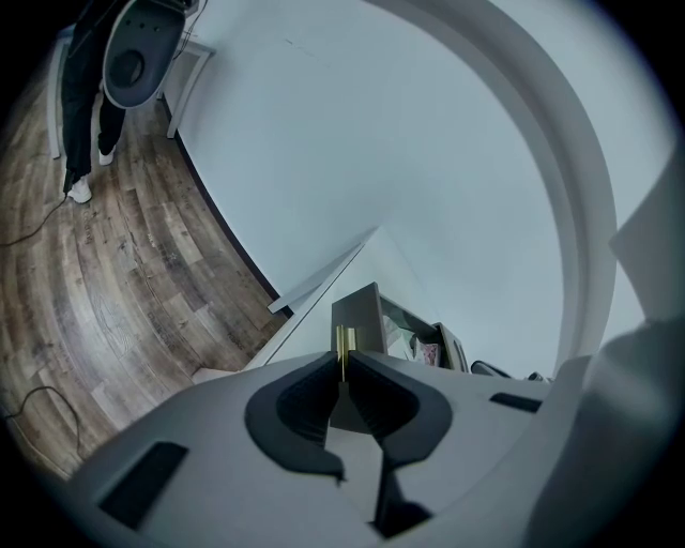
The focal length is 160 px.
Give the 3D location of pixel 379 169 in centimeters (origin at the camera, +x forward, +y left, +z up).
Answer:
(46.4, -11.7, 33.7)

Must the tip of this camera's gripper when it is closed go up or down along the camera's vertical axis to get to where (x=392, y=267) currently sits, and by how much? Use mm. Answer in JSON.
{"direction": "up", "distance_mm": 70}

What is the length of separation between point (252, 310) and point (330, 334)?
86.9cm

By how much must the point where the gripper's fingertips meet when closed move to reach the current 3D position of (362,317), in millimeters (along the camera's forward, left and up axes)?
(26, -9, 16)

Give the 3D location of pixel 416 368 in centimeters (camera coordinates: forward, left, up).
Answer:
(7.5, -3.9, -5.1)

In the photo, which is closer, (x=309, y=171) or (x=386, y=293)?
(x=386, y=293)

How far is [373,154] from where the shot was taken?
44.9 centimetres

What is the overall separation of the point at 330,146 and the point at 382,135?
18.3 cm

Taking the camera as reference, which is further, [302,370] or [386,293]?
[386,293]

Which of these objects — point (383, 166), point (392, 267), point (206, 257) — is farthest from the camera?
point (206, 257)

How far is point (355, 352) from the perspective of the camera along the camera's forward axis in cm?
10.0

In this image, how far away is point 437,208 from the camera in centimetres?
45.2

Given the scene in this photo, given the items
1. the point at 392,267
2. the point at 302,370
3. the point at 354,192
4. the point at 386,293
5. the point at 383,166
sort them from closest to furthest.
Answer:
the point at 302,370
the point at 386,293
the point at 392,267
the point at 383,166
the point at 354,192

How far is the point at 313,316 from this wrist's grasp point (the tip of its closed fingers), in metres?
0.05

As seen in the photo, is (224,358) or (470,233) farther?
(224,358)

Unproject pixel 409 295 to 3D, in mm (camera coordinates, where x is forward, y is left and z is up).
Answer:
(403, -173, -58)

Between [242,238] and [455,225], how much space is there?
3.317 ft

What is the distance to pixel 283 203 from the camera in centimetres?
64.0

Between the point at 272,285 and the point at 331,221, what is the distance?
0.53 metres

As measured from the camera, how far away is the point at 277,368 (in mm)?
76

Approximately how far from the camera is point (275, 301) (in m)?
0.88

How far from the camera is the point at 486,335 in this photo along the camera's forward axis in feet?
1.82

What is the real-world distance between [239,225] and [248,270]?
0.28m

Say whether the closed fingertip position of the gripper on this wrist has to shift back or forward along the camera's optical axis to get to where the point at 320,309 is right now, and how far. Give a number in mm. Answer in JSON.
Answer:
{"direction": "forward", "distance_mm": 44}

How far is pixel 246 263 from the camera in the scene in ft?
2.96

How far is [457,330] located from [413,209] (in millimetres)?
542

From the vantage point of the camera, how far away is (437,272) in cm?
53.7
